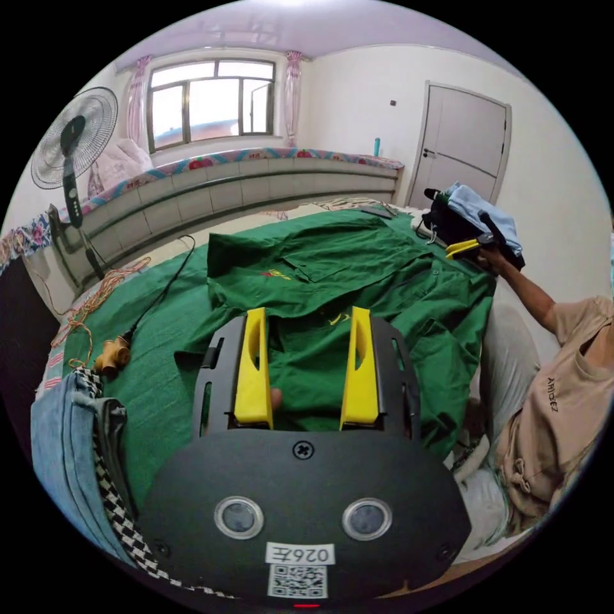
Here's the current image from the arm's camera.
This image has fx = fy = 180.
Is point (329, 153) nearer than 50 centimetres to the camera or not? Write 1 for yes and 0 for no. 0
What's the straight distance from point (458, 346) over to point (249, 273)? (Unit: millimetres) 445 millimetres
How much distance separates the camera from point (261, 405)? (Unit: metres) 0.065 metres
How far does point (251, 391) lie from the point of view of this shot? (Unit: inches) 2.7 inches
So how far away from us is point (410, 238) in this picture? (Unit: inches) 24.2 inches
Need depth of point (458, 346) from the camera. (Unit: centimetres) 24.6 centimetres
